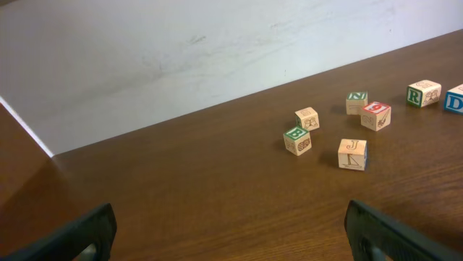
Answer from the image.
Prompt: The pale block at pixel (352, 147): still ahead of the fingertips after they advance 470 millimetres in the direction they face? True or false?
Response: false

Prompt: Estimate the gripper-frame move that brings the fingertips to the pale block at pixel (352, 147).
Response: 157 millimetres to the right, 81 millimetres down and 193 millimetres forward

